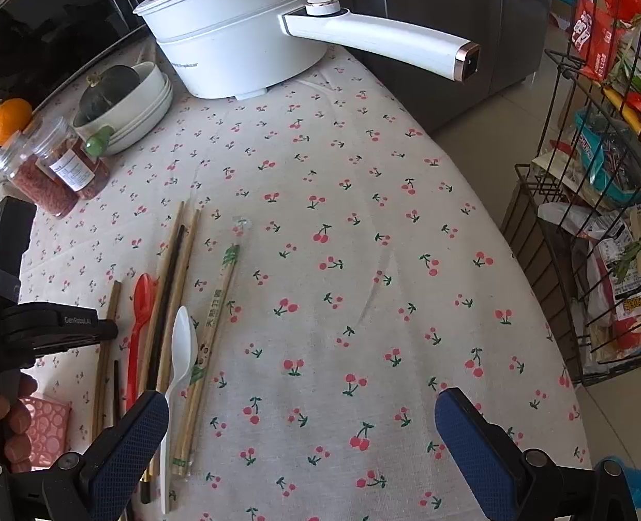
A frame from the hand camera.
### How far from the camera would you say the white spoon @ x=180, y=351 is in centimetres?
21.6

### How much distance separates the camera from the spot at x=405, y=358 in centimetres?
19.4

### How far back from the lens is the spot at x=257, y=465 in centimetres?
17.4

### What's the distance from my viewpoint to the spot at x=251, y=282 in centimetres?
24.4

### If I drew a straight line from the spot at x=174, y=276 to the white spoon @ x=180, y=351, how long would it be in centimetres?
7.5

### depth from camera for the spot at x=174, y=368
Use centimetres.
21.5

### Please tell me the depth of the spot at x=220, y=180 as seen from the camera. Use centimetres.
31.0

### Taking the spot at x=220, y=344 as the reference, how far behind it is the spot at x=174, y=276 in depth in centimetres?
3.9

